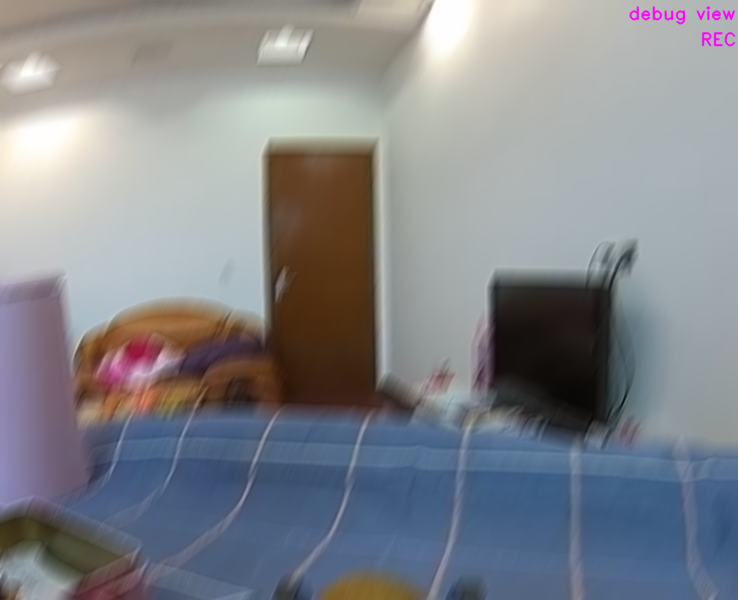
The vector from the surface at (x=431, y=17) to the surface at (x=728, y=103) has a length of 2.64 m.
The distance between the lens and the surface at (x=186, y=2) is 3.33 m.
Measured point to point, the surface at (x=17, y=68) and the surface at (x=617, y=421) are 4.45 m apart.
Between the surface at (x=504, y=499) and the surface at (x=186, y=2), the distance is 3.88 m.
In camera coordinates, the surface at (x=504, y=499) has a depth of 0.40 m.
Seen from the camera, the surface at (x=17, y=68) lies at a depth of 3.50 m.
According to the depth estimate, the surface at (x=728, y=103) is 1.19 m from the camera.
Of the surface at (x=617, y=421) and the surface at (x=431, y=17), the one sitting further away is the surface at (x=431, y=17).
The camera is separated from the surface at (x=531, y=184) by 2.29 m.
